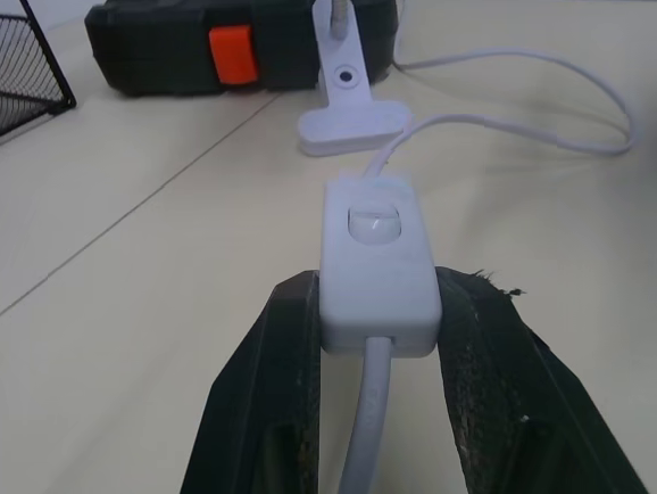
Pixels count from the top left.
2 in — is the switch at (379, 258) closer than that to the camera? No
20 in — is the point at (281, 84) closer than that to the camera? Yes
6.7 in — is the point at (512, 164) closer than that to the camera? No
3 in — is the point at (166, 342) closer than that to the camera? No
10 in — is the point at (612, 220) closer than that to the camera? Yes
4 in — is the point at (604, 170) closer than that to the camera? No
